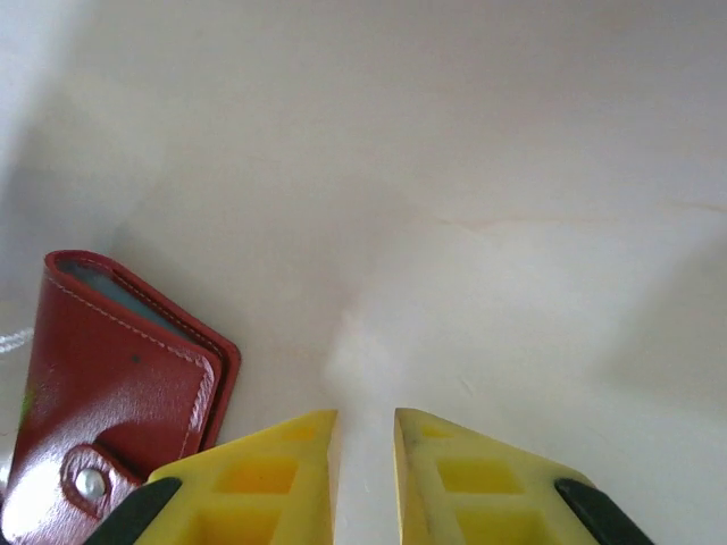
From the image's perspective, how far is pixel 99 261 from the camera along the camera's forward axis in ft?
0.472

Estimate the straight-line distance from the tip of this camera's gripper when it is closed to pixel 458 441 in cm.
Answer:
2.4

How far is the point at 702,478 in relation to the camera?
82 millimetres

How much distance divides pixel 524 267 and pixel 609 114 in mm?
33

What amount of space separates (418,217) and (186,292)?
7.7 cm

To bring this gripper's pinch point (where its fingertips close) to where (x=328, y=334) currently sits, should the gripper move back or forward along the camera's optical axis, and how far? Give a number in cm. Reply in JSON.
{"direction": "forward", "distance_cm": 2.1}

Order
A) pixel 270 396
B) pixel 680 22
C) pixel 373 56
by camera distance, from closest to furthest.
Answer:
1. pixel 680 22
2. pixel 373 56
3. pixel 270 396

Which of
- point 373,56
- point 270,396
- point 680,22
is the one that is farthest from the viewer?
point 270,396

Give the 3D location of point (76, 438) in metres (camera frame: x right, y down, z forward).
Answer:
(-0.087, 0.051, 0.135)

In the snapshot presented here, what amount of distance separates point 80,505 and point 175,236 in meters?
0.088

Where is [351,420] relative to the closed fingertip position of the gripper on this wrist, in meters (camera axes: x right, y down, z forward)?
(-0.004, 0.004, 0.021)

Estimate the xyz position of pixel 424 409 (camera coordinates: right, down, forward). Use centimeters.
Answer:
(1.5, 3.2, 10.5)

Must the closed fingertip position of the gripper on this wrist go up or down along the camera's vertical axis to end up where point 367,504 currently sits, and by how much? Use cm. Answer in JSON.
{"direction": "down", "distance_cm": 2.7}

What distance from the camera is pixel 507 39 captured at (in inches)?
3.50

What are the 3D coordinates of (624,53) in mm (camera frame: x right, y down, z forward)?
(48, -40, 81)

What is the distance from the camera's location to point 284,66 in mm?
113

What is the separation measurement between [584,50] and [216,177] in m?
0.095

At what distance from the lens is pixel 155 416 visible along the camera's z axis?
0.405 ft

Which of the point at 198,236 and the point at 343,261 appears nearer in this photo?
the point at 343,261

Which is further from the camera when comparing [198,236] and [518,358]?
[198,236]

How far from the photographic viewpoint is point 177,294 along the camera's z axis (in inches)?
5.41

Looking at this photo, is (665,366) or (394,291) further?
(394,291)

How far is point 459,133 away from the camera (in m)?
0.095

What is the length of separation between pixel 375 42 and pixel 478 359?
75 mm

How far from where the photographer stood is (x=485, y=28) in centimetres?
9.0

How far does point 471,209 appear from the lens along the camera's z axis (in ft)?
0.314

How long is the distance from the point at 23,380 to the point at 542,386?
0.659ft
